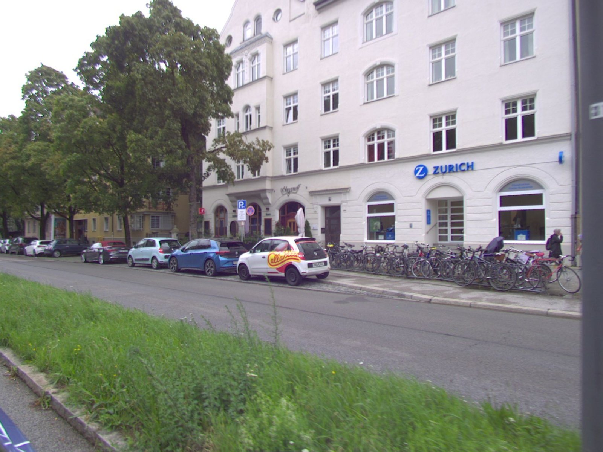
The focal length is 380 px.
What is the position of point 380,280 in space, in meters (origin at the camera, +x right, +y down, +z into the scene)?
(2.68, 1.79, 12.97)

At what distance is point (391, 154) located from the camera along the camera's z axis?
21582 mm

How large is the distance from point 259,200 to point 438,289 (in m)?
18.8

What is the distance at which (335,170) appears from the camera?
23.1 metres

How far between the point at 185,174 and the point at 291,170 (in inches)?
359

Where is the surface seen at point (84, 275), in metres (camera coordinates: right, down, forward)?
(-9.49, 2.09, 16.17)

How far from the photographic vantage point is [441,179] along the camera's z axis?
19069 mm

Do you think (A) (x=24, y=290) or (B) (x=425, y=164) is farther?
(B) (x=425, y=164)

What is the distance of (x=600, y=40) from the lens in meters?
1.55

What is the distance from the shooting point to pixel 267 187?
87.1ft

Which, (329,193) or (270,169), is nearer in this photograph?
(329,193)

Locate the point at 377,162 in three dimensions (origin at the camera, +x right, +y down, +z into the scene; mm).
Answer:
(4318, -3533, 21646)

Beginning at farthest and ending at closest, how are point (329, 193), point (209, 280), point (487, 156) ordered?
point (329, 193) → point (487, 156) → point (209, 280)

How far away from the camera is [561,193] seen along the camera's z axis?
15.9 m

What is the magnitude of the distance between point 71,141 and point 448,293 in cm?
2427

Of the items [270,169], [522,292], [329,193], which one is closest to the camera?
[522,292]

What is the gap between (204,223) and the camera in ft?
105

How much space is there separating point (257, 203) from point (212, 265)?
12889mm

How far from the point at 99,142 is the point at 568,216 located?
25.3 m

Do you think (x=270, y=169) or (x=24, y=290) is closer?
(x=24, y=290)

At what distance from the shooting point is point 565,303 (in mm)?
8252

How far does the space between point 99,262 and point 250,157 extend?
36.0 feet

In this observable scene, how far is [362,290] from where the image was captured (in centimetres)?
1115
